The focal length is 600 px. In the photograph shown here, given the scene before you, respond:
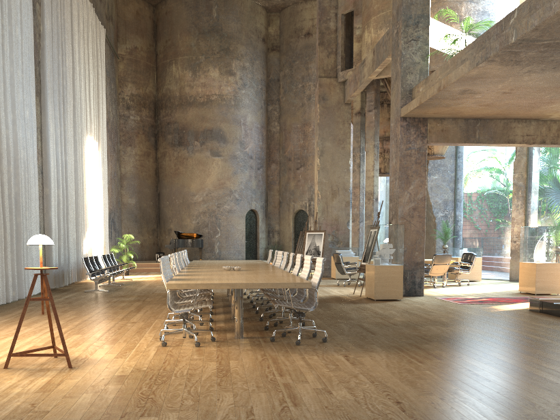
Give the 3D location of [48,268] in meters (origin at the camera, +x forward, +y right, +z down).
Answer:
(5.76, -2.24, 0.56)

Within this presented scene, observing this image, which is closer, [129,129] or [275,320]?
[275,320]

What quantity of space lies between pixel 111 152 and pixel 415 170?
14347 mm

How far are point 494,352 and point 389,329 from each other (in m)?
1.87

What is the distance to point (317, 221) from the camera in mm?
18508

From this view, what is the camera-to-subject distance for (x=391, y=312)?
10.1 metres

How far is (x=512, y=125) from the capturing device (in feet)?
44.2

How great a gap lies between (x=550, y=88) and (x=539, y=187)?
80.9 feet

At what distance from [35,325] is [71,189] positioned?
27.4 ft

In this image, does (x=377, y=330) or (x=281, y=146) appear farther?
(x=281, y=146)

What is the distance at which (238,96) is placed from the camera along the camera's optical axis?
87.5 feet

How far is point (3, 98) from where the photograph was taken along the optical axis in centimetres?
1133

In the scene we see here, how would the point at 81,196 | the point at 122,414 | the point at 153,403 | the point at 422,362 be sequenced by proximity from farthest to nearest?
the point at 81,196 > the point at 422,362 > the point at 153,403 > the point at 122,414

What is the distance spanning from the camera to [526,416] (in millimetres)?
4037

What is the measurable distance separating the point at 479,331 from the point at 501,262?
27846mm

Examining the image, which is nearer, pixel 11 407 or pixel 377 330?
pixel 11 407

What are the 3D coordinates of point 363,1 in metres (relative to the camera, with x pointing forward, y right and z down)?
(18.30, 2.41, -5.94)

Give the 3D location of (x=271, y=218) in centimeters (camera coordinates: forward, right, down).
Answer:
(2829, -42, 42)

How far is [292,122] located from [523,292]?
15678 millimetres

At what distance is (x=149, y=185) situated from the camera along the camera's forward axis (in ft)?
88.7

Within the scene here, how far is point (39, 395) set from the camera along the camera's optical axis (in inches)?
180

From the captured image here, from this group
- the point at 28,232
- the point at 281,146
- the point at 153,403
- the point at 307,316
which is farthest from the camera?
the point at 281,146

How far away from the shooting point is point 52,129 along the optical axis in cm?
1465
